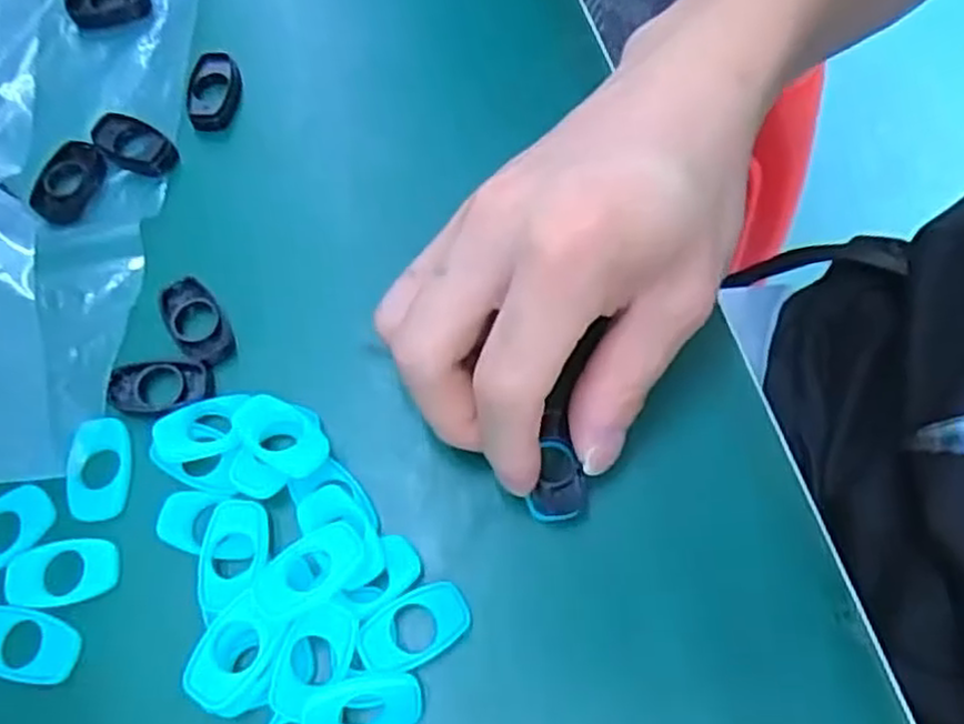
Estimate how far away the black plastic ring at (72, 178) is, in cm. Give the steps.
Endpoints: (93, 145), (44, 219)
True span ~ 3.3 cm
Apparent span = sqrt((93 - 44)**2 + (219 - 145)**2) = 89 px
Focal length ~ 800 px
Distance from the camera = focal length * true span / apparent span = 800 * 3.3 / 89 = 29.7 cm
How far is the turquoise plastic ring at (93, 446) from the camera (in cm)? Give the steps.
Endpoints: (98, 418), (98, 522)
True span ~ 3.2 cm
Apparent span = 522 - 418 = 104 px
Distance from the camera = focal length * true span / apparent span = 800 * 3.2 / 104 = 24.6 cm
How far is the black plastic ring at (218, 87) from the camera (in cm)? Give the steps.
Endpoints: (214, 52), (214, 132)
True span ~ 3.1 cm
Apparent span = 132 - 52 = 80 px
Distance from the camera = focal length * true span / apparent span = 800 * 3.1 / 80 = 31.0 cm
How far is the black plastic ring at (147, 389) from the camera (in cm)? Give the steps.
Endpoints: (107, 393), (214, 384)
True span ~ 3.5 cm
Apparent span = sqrt((214 - 107)**2 + (393 - 384)**2) = 107 px
Distance from the camera = focal length * true span / apparent span = 800 * 3.5 / 107 = 26.2 cm
